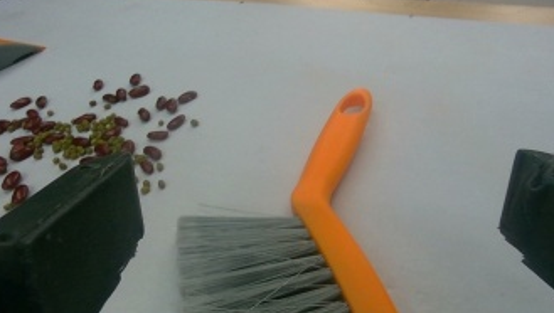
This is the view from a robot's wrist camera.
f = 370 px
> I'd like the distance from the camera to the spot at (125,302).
About 16.7 cm from the camera.
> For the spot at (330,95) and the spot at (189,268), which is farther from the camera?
The spot at (330,95) is the more distant one.
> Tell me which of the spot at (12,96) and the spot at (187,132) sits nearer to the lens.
The spot at (187,132) is the nearer one.
